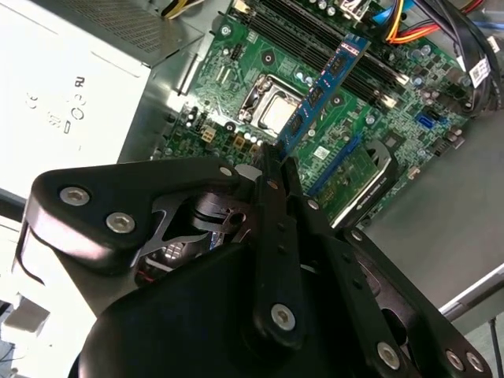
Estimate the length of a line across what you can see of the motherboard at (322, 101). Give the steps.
True span ≈ 24.7 cm
Opposite edges: (206, 55), (445, 151)
Apparent span = sqrt((445 - 206)^2 + (151 - 55)^2) = 258 px
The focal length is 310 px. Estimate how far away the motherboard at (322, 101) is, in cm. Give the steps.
Distance from the camera = focal length * true span / apparent span = 310 * 24.7 / 258 = 29.7 cm
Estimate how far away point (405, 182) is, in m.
0.334
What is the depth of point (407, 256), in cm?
29.2
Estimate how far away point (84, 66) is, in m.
0.149
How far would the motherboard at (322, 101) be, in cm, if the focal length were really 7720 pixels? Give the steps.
Distance from the camera = focal length * true span / apparent span = 7720 * 24.7 / 258 = 739.1 cm
